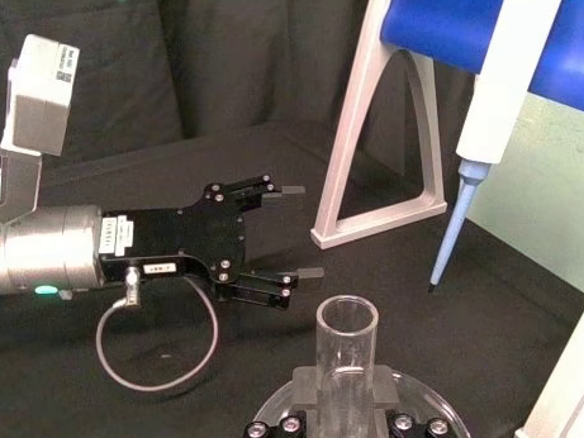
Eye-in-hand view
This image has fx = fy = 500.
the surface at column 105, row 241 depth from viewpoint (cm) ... 33.3
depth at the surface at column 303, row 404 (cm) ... 14.4
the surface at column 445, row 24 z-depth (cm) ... 36.8
